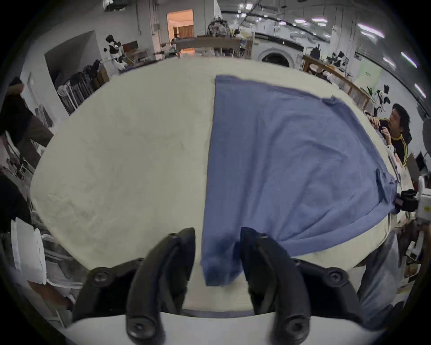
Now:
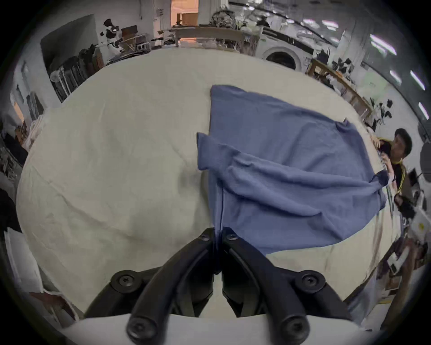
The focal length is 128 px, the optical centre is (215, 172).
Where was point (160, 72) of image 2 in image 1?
[171, 76]
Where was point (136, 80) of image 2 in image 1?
[153, 81]
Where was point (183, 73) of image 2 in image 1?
[190, 75]
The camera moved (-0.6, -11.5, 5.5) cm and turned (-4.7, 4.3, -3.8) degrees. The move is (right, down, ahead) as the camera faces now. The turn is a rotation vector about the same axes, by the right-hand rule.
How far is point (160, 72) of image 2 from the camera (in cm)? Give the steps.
Same point in image 1: (171, 76)
Lens distortion: too large to triangulate
Depth ≈ 28.5 cm
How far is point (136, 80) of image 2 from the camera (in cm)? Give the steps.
Same point in image 1: (153, 81)
Lens distortion: too large to triangulate
Depth ≈ 25.8 cm
